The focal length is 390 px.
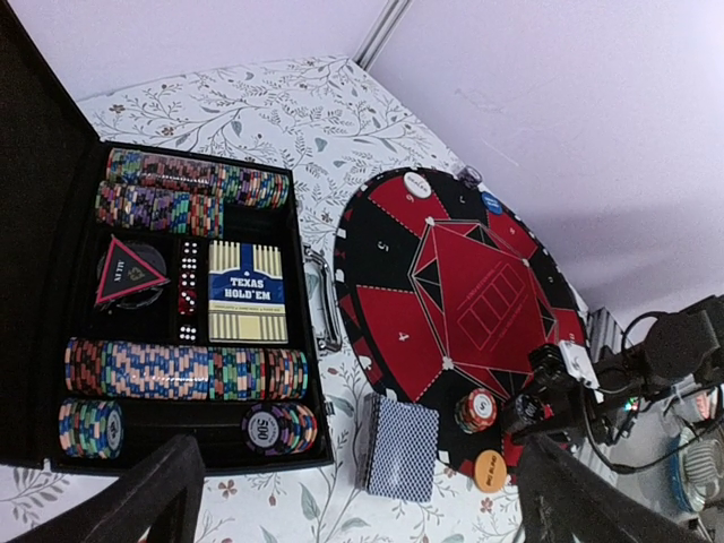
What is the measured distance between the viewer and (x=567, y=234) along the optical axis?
681 millimetres

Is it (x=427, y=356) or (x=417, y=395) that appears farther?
(x=427, y=356)

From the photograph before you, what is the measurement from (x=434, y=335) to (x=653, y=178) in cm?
50.1

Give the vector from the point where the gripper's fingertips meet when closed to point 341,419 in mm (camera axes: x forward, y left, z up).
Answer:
(226, 16, -81)

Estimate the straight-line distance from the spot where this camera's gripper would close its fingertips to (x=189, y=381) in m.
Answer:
0.185

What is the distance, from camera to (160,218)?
29.4 cm

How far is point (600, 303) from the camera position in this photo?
693 mm

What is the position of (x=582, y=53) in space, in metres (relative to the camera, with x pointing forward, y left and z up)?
(0.511, -0.377, 0.361)

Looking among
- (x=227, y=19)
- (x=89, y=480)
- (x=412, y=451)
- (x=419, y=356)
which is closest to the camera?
(x=89, y=480)

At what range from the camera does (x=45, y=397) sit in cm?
18.1

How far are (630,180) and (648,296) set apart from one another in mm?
241

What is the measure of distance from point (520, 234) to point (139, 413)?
0.626 metres

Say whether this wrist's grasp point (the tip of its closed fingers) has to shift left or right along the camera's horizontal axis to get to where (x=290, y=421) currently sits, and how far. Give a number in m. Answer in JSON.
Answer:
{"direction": "left", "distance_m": 0.050}

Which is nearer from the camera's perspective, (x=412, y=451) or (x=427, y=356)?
(x=412, y=451)

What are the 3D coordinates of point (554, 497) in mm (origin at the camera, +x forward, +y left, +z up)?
(71, -46, -54)

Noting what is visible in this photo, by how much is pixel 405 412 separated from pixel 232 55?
0.528 metres

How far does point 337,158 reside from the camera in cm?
50.7

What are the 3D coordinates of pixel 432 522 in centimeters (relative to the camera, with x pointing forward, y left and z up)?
(30.0, -6.8, -23.6)

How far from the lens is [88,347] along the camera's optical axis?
21.0 centimetres

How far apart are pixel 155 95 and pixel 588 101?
0.671m

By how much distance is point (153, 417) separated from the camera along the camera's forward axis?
0.782 feet

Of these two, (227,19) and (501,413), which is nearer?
(501,413)

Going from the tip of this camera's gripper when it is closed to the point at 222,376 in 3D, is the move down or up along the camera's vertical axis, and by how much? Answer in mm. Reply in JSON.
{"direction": "down", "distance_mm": 24}

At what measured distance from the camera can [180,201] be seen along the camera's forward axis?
0.302 metres

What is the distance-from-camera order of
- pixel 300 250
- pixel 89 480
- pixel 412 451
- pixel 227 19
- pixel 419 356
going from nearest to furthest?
pixel 89 480
pixel 412 451
pixel 300 250
pixel 419 356
pixel 227 19

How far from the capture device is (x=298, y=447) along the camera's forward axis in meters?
0.259

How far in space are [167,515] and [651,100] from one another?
74.7 centimetres
